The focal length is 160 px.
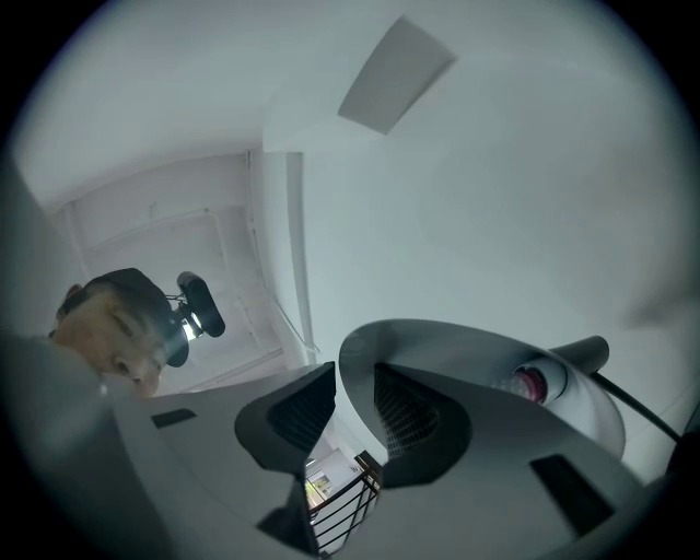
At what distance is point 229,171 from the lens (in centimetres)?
96.9

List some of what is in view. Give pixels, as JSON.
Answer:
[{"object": "shade", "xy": [481, 362]}, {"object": "bulb", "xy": [533, 384]}]

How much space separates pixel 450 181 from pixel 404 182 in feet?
0.317

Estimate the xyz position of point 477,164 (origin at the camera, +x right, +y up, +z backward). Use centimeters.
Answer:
(19.1, 18.4, -19.4)

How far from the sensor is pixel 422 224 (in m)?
0.306

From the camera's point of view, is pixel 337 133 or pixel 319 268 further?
pixel 319 268

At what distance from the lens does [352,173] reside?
0.401 meters

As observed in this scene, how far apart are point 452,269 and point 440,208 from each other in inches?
4.56

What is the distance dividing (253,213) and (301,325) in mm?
1050

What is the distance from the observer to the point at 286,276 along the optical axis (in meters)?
0.958

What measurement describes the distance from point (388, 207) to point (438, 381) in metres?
0.358

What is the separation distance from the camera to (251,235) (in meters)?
1.382

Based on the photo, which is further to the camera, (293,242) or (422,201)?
(293,242)

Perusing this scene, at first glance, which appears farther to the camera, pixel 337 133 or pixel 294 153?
pixel 294 153

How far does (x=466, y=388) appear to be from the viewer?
0.196 feet

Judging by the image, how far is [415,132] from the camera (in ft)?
0.806

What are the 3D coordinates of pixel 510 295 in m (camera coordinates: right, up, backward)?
(0.253, -0.025, -0.214)

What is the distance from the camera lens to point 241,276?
59.85 inches
